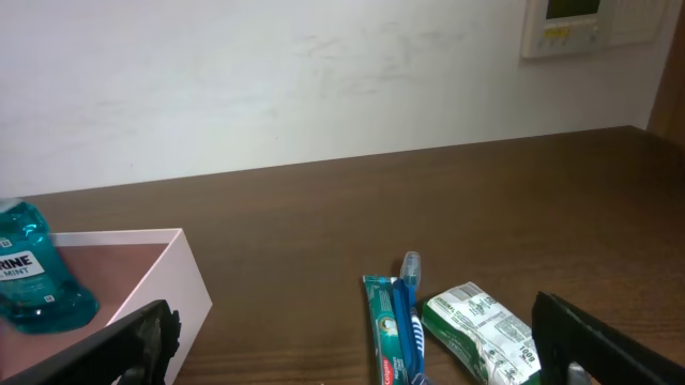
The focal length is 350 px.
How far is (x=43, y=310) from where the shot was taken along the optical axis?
12.25 inches

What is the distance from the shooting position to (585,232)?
38.0 centimetres

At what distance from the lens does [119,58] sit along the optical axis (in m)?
0.528

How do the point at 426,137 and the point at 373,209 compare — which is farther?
the point at 426,137

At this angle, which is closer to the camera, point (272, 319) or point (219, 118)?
point (272, 319)

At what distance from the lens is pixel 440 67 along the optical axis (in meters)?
0.564

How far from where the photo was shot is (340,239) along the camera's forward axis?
0.417m

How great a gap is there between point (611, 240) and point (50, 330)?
0.566m

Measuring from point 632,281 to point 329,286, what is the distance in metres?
0.280

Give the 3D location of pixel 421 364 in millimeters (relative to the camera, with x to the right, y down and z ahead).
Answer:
(58, 124, 247)

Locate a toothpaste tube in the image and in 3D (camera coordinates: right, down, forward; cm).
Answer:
[385,337], at (3.6, 11.3, 26.7)

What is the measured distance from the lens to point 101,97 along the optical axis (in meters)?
0.554

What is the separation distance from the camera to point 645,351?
0.205 feet

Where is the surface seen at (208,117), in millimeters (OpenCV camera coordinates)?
(-220, -125, 579)

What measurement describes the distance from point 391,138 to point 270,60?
0.791 feet

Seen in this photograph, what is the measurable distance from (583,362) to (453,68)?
56.6cm

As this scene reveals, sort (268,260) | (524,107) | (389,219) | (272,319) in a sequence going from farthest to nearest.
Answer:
(524,107)
(389,219)
(268,260)
(272,319)

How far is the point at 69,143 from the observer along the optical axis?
0.588 meters
